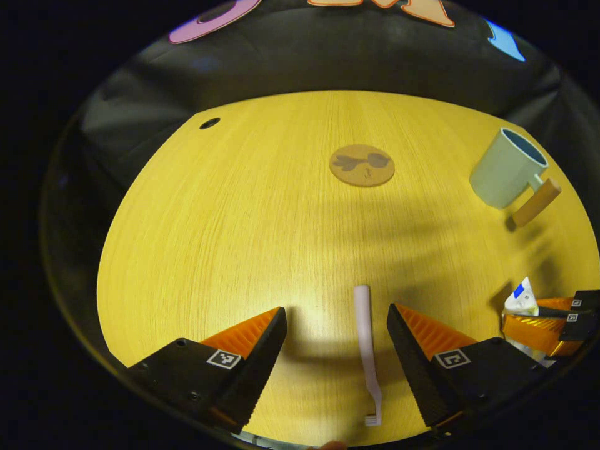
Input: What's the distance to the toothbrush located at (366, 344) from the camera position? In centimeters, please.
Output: I'd say 13.0 cm.
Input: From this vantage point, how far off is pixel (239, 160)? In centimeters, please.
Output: Around 28.3 cm.
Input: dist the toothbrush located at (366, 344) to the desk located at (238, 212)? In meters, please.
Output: They're about 0.201 m apart.
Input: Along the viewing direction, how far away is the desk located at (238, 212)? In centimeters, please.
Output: About 22.7 cm.
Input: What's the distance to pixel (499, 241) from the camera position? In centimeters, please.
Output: I'd say 15.8 cm.
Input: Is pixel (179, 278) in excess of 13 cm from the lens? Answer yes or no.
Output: Yes.
